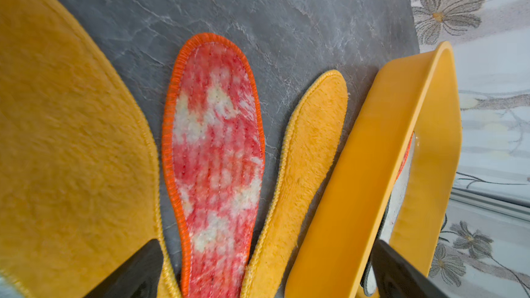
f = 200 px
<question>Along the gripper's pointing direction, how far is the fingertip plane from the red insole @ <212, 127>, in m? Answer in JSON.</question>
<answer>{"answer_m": 0.060}</answer>
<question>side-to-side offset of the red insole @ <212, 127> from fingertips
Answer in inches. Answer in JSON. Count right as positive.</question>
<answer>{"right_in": -1.5}</answer>
